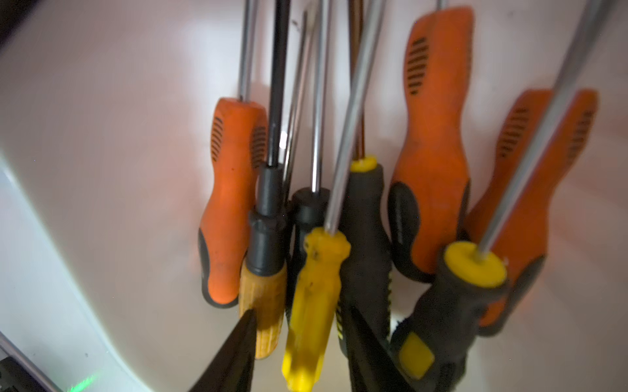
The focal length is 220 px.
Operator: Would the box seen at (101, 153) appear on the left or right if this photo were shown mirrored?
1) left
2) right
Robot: 2)
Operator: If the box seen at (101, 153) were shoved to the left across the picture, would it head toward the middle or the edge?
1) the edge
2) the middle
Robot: 1)
